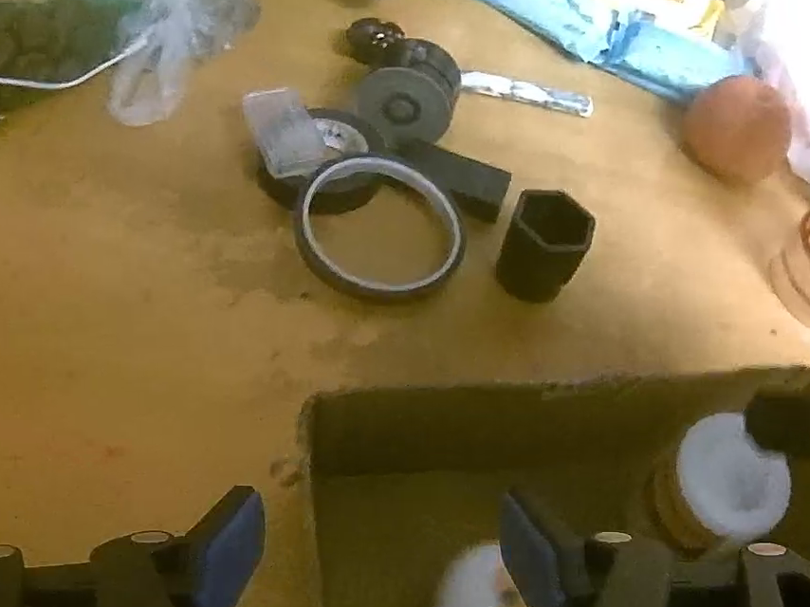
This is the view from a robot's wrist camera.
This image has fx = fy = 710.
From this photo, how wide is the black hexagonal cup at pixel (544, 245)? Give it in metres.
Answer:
The physical width of the black hexagonal cup at pixel (544, 245) comes out to 0.040 m.
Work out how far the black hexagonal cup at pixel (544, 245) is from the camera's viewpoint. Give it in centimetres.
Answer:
The distance from the camera to the black hexagonal cup at pixel (544, 245) is 32.9 cm.
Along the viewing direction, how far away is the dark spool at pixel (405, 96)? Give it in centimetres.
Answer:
The camera is separated from the dark spool at pixel (405, 96) by 38.7 cm.
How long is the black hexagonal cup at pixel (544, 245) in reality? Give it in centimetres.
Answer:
Measured along its longest side, the black hexagonal cup at pixel (544, 245) is about 6.0 cm.
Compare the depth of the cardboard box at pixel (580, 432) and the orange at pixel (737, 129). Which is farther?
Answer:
Between the cardboard box at pixel (580, 432) and the orange at pixel (737, 129), the object deeper in the scene is the orange.
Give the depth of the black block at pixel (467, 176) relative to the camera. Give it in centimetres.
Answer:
The z-distance from the camera to the black block at pixel (467, 176) is 39.2 cm.
